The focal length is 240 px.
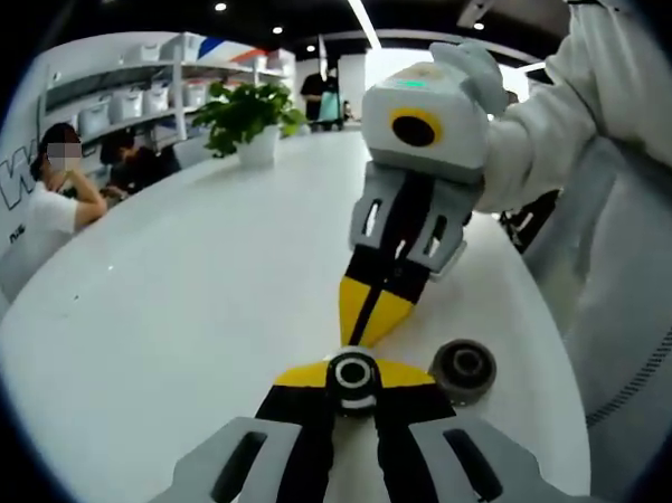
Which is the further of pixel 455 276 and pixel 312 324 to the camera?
pixel 455 276

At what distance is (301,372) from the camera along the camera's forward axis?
0.303 ft

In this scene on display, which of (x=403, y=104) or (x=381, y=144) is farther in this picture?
(x=381, y=144)

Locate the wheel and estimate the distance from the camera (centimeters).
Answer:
(353, 379), 10.8 centimeters

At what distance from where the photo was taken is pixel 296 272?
22.7cm

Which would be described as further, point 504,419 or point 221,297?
point 221,297

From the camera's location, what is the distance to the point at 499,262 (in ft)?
0.716

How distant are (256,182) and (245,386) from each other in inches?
19.24

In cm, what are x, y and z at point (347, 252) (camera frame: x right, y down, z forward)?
(1.2, 0.1, 25.1)

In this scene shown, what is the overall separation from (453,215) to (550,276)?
188mm

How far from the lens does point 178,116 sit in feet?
5.279

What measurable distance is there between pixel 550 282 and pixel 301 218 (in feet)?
1.099

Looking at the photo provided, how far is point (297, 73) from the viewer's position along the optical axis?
13.531ft

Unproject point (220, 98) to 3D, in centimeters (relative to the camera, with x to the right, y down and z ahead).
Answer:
(-36.2, -46.9, 56.0)

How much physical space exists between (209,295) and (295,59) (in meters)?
5.703

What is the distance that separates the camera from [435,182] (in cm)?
13.7

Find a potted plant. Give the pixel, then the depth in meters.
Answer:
[248, 117], 0.566 meters

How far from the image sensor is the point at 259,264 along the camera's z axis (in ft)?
0.789

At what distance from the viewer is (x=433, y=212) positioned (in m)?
0.135
